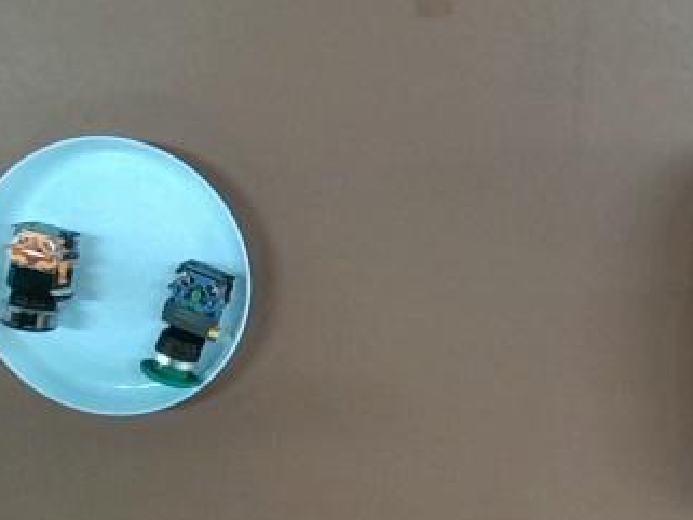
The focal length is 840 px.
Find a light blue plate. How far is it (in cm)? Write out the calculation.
Location: (145, 212)
Edge pixels: (109, 137), (109, 415)
Span in the image = 415 - 137 = 278 px
True span ~ 18.4 cm
Distance from the camera = focal length * true span / span in the image = 840 * 18.4 / 278 = 55.6 cm
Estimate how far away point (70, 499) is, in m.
0.586
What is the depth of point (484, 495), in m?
0.584
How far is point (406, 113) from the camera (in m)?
0.535
